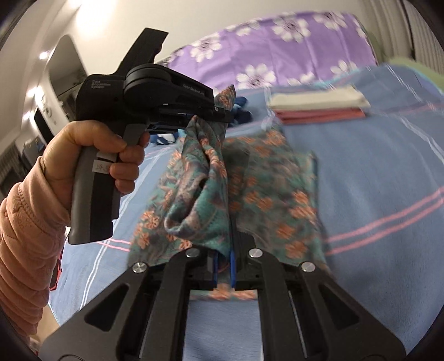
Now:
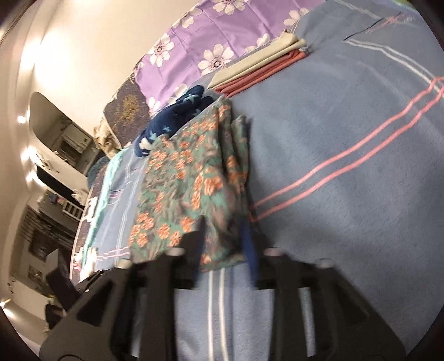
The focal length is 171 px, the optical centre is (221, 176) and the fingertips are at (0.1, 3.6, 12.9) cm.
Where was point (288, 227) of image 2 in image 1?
[352, 266]
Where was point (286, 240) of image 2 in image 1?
[350, 277]
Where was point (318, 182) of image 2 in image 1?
[376, 233]
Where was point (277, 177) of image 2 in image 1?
[344, 221]
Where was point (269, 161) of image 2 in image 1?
[337, 204]
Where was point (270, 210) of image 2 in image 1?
[338, 249]
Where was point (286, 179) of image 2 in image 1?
[351, 224]
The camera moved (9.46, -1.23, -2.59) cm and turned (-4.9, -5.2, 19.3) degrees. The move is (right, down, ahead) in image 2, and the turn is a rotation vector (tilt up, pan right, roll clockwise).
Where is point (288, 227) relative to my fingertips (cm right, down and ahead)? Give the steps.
Same point in image 1: (352, 266)
Lens distortion: too large to triangulate
Depth ≈ 12.3 cm
Right of the camera ≈ 5.3 cm
Down from the camera ≈ 4.0 cm
Offset = (right, down, depth) - fingertips = (5.3, 4.0, 12.3) - (0.1, 3.6, 12.9) = (5.2, 0.4, -0.6) cm
Between the fingers? no
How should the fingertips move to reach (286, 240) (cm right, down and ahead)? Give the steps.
Same point in image 1: (350, 277)
Lens distortion: too large to triangulate
Depth ≈ 11.9 cm
Right of the camera ≈ 5.0 cm
Down from the camera ≈ 4.9 cm
Offset = (right, down, depth) - fingertips = (5.0, 4.9, 11.9) - (0.1, 3.6, 12.9) = (4.9, 1.3, -1.0) cm
Between the fingers? maybe
